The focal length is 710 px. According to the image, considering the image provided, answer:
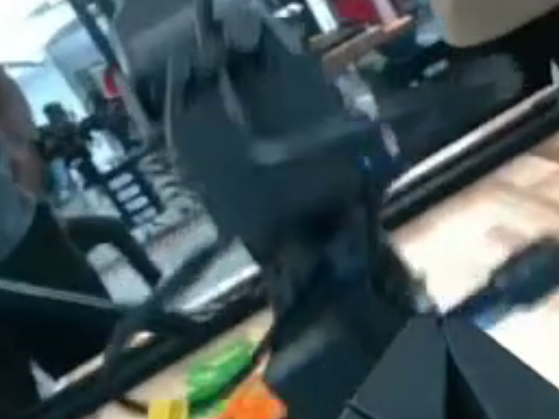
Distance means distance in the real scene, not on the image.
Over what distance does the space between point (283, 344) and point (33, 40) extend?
3919 millimetres

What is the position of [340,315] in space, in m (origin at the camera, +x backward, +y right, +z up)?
(-0.238, 0.021, -0.036)

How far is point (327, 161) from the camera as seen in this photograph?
23.8 centimetres

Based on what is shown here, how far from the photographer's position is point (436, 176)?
0.78 metres

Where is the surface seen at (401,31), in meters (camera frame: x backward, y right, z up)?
(-2.237, 0.392, 0.567)

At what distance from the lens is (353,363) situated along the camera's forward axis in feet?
0.79

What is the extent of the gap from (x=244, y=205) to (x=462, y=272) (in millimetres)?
369

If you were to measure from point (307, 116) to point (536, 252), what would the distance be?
0.10 m

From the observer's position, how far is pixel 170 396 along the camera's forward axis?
26.85 inches

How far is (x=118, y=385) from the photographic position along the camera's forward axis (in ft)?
2.52

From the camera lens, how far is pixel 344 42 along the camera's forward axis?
218.9 centimetres

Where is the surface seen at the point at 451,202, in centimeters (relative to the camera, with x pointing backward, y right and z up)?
(-73.1, 18.2, 0.7)

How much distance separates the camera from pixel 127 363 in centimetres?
79.0

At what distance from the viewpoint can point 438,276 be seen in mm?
584

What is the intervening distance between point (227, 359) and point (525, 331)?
1.057ft

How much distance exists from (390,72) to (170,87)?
2.10 meters

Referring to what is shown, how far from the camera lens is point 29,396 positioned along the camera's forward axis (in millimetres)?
823
